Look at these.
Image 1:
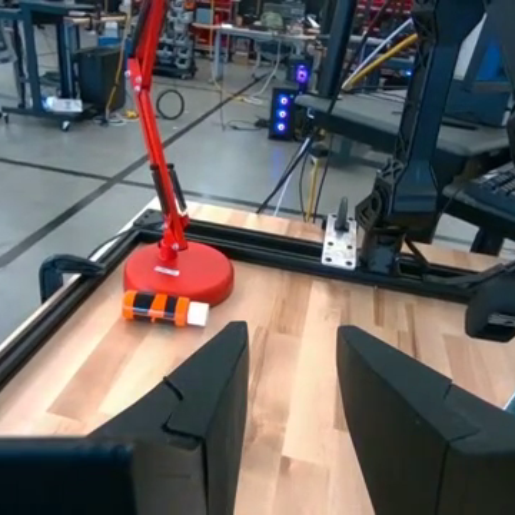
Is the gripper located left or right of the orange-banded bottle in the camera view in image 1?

Right

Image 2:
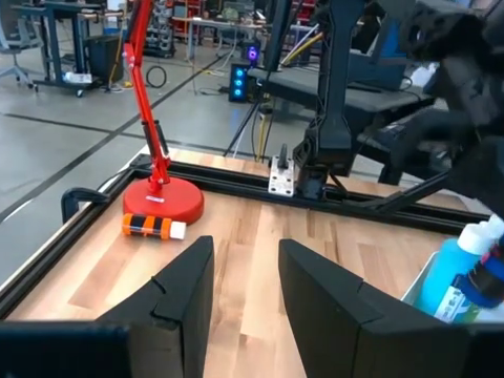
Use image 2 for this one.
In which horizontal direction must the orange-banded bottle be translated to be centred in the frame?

Right

